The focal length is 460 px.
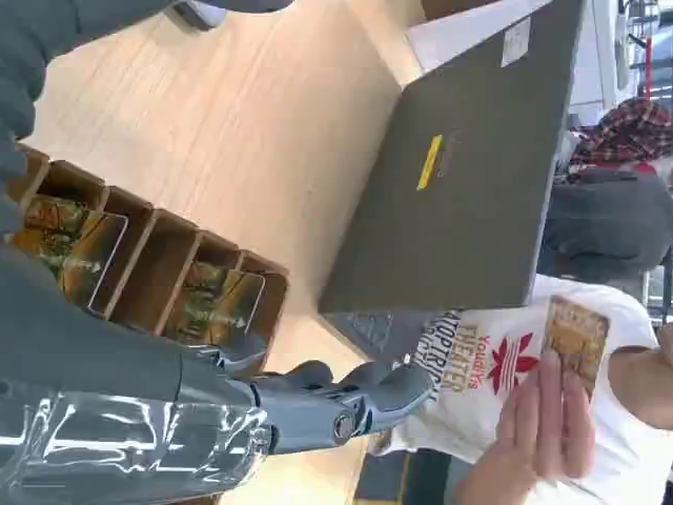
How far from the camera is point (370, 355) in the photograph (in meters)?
0.59

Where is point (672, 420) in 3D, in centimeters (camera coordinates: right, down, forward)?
(50.3, 25.1, 68.3)

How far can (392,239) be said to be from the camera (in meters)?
0.47

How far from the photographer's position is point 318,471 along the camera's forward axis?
520mm

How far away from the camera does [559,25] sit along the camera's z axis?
408 millimetres

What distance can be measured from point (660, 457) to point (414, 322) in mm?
434

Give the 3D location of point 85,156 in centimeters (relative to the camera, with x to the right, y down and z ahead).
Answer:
(-16.4, -6.3, 29.2)

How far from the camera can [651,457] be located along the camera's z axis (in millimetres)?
700

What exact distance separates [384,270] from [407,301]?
52mm

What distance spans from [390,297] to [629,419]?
21.21 inches

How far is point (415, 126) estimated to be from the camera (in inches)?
21.02

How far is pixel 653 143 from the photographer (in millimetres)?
2151

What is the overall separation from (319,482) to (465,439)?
0.46 metres

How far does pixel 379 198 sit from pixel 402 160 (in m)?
0.05

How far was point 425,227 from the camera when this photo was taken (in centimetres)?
43.6

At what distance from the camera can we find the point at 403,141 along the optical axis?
53.9 cm

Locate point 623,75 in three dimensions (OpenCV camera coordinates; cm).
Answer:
(35.8, -22.2, 57.2)
